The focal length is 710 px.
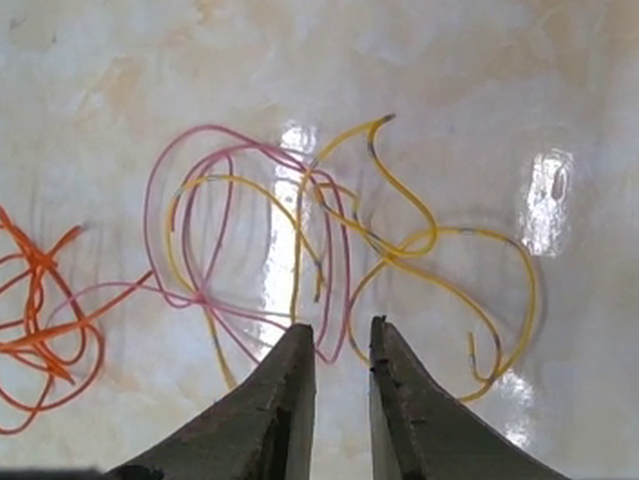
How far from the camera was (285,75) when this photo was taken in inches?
9.32

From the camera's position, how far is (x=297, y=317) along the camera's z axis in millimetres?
240

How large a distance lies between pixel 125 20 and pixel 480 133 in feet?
0.465

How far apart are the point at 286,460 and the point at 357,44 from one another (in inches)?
6.55

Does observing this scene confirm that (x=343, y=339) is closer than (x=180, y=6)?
Yes

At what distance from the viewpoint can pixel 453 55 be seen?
21.0cm

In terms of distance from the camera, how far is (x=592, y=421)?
198 millimetres

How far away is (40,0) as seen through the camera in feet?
0.935

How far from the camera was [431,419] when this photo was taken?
0.093 metres

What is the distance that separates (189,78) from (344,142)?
0.066 meters

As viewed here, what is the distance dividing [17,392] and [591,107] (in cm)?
25.4

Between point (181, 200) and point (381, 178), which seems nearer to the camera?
point (381, 178)

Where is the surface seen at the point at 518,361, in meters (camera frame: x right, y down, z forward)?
(0.059, 0.036, 0.207)

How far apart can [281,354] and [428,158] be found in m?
0.111

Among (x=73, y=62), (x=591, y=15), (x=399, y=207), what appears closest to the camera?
(x=591, y=15)

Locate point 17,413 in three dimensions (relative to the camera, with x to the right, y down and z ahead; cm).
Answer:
(-12.8, 7.4, 30.7)

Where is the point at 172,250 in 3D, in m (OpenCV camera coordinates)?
(-0.053, 0.004, 0.263)

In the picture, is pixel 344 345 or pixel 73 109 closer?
pixel 344 345

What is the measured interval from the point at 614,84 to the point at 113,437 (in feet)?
0.728

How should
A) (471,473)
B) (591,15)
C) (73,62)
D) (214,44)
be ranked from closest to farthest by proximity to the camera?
(471,473), (591,15), (214,44), (73,62)

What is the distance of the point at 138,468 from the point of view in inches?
3.05

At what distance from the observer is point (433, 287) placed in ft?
0.713

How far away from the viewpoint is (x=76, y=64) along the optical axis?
0.914 ft
